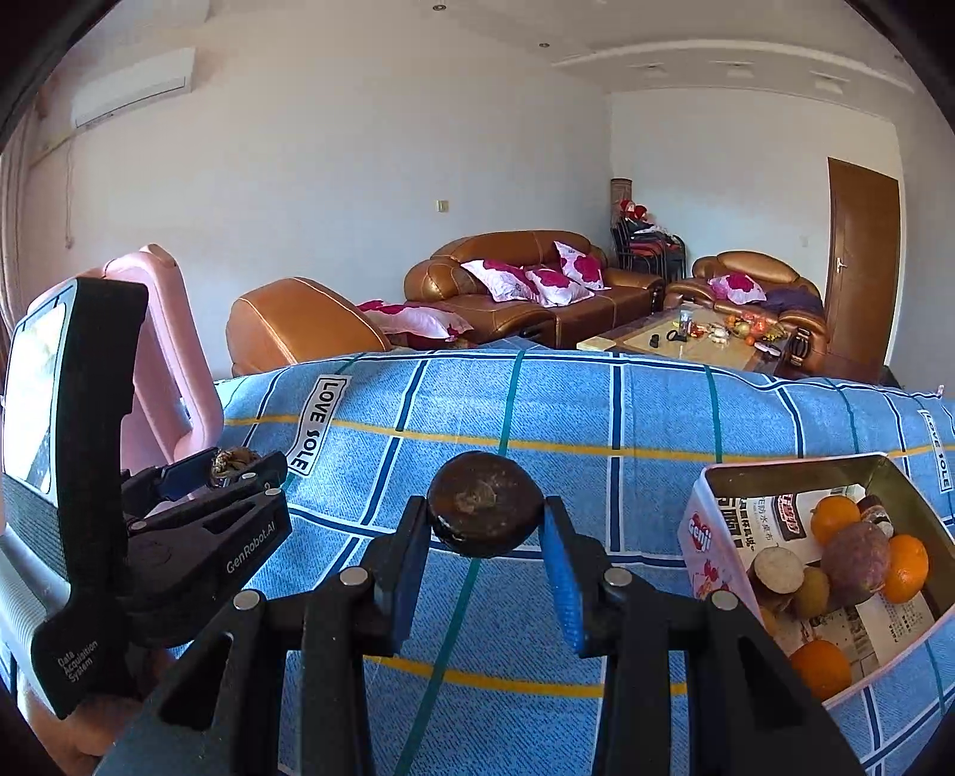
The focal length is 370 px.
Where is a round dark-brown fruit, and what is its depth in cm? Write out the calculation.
Position in the image: (485, 505)
Endpoints: (442, 465), (520, 543)
Apparent span = sqrt((520 - 442)^2 + (543 - 465)^2) = 110 px
True span: about 3.6 cm
Depth = focal length * true span / apparent span = 370 * 3.6 / 110 = 12.1 cm
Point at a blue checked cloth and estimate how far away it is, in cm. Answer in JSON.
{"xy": [615, 434], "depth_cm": 24.5}
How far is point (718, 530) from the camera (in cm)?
14.2
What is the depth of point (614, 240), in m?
3.52
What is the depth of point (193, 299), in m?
1.49
